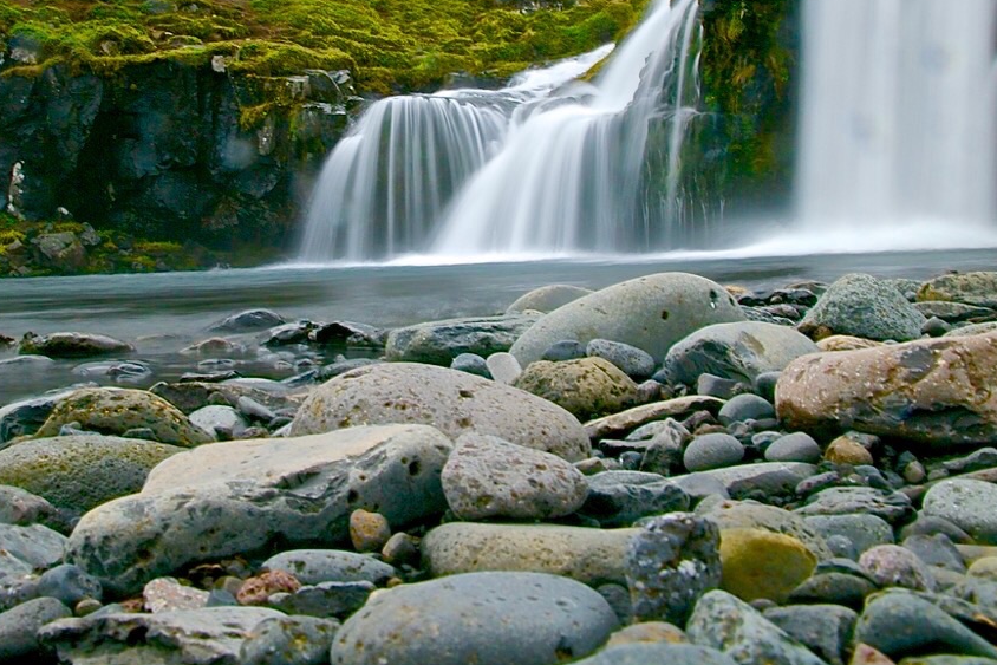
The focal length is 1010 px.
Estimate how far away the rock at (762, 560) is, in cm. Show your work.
Opposite edges: (721, 564), (817, 564)
True size ≈ 28.3 cm
Apparent size = 817 - 721 = 96 px
Depth = focal length × true size / apparent size = 1010 × 28.3 / 96 = 297.7 cm
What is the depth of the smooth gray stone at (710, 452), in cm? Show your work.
Opposite edges: (682, 456), (745, 447)
True size ≈ 30.0 cm
Apparent size = √((745 - 682)² + (456 - 447)²) = 64 px
Depth = focal length × true size / apparent size = 1010 × 30.0 / 64 = 473.4 cm
